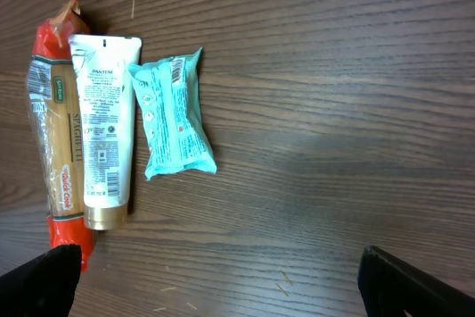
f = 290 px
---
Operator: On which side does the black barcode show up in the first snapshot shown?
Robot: Left.
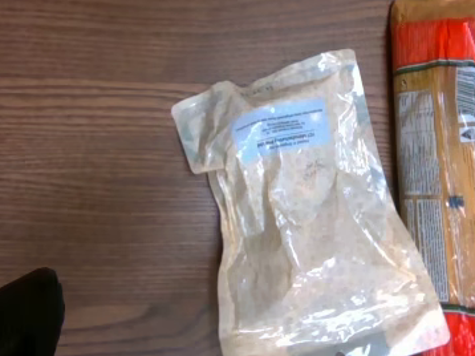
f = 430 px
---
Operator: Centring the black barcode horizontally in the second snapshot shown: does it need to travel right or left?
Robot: Left.
